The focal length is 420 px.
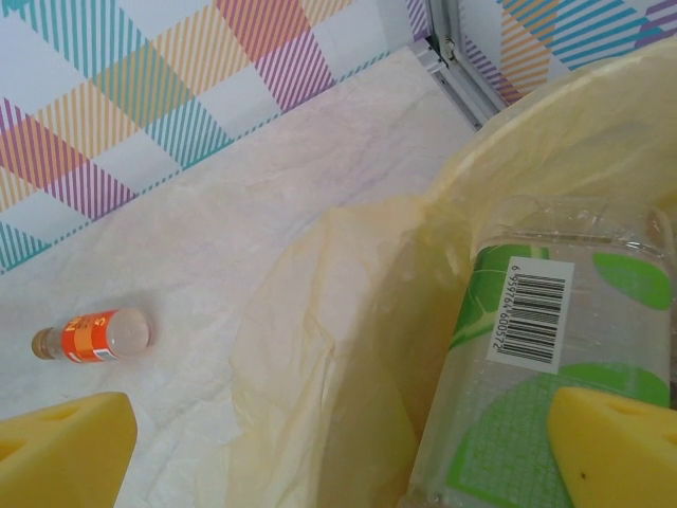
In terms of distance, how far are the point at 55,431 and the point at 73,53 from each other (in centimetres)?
52.3

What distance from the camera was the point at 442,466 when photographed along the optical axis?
0.10 metres

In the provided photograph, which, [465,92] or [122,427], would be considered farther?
[465,92]

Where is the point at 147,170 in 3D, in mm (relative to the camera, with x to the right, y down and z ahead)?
(-277, -126, 617)

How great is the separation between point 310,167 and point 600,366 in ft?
1.53

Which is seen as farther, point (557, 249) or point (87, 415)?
point (557, 249)

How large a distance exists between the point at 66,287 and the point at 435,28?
0.64 metres

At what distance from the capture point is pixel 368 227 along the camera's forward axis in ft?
0.38

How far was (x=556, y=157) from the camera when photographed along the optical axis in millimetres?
138

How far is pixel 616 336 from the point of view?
102 millimetres

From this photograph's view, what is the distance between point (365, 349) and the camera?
4.46 inches

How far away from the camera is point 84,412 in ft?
0.26

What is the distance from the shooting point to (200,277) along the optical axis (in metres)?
0.52

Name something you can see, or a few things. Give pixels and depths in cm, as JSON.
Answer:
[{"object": "metal post", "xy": [455, 58], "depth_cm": 55.6}, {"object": "orange bottle", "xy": [96, 334], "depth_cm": 45.7}, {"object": "green-labelled bottle", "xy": [550, 370], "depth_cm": 10.3}]

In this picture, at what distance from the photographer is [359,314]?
0.366 ft

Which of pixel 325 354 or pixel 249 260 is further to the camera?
pixel 249 260

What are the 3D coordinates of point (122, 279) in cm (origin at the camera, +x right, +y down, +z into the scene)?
(-29.0, 3.4, 56.7)

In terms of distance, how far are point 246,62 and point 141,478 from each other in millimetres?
504
